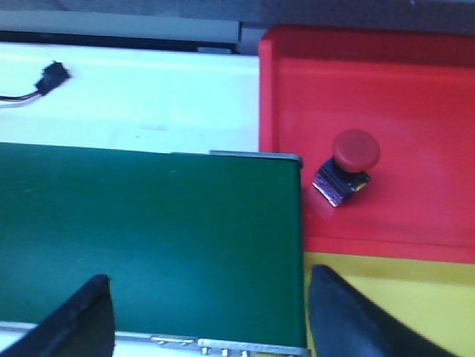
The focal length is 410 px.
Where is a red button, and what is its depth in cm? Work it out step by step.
Pixel: (355, 149)
Edges: (334, 155), (378, 144)
Size in the image = √((378 − 334)² + (155 − 144)²) = 45 px
True size ≈ 3.7 cm
Depth = focal length × true size ÷ size in the image = 410 × 3.7 ÷ 45 = 33.7 cm
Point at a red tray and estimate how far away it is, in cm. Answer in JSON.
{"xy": [398, 86], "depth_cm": 45.8}
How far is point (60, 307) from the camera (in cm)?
9.3
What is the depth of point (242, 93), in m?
0.461
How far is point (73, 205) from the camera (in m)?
0.331
